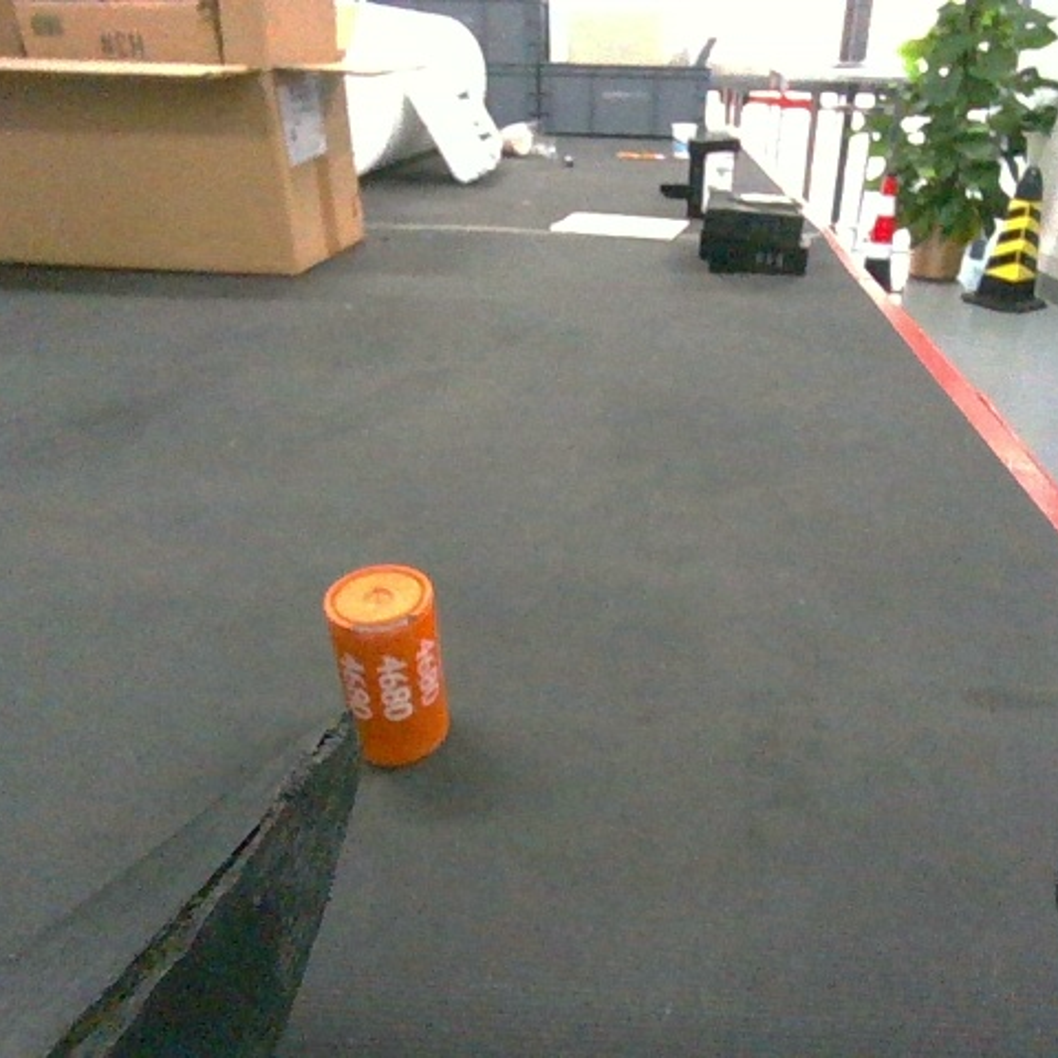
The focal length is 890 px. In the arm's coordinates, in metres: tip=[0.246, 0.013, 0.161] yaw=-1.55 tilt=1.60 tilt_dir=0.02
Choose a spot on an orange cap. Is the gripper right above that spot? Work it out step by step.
Orange cap: pixel (386, 664)
Going straight down, the gripper lands: below the image
Error right in the image ≈ -0.104 m
Error up in the image ≈ 0.226 m
Image right, in the arm's axes = (cos(yaw), sin(yaw)) = (cos(-1.55), sin(-1.55)) = (0.021, -1.000)
Image up, in the arm's axes = (-sin(yaw), cos(yaw)) = (1.000, 0.021)
Move = error right × image right + error up × image up = -0.104 × (0.021, -1.000) + 0.226 × (1.000, 0.021) = (0.224, 0.109) m
New position = tip + move = (0.246, 0.013) + (0.224, 0.109) = (0.470, 0.122) m
Length of the move = √(0.224² + 0.109²) = 0.249 m
Lined up (within 0.02 m)? 0.249 ≥ 0.02, so no
